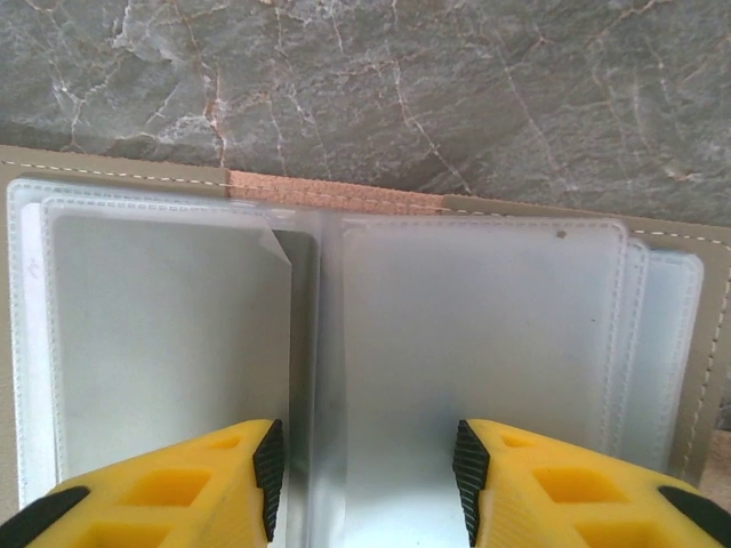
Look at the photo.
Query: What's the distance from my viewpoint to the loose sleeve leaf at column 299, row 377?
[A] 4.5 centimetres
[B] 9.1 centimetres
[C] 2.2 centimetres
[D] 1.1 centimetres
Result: B
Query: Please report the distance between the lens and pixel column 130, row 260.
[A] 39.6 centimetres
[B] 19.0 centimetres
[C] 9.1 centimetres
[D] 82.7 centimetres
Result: C
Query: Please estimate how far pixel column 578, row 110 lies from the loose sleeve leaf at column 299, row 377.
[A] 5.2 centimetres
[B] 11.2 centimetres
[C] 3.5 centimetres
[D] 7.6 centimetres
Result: D
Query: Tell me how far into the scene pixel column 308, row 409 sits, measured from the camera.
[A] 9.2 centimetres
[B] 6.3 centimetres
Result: A
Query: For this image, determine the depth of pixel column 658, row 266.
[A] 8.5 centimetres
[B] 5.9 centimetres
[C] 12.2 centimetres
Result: A
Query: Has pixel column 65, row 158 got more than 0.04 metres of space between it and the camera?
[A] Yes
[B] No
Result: A
